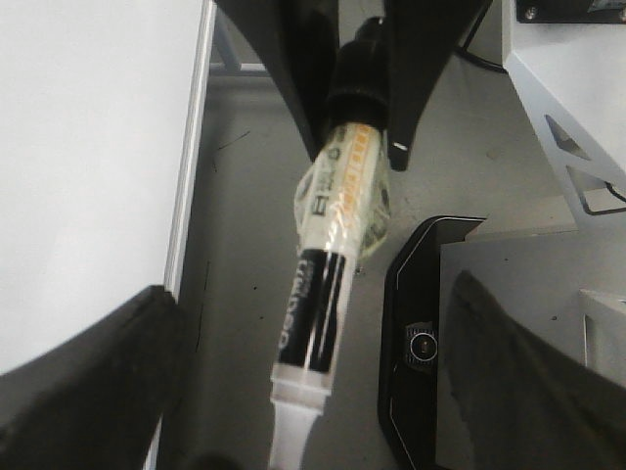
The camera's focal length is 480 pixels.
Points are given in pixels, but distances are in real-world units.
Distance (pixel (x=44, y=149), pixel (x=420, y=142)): 37 inches
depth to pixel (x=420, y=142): 46 inches
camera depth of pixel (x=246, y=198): 45 inches
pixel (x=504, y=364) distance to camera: 3 inches
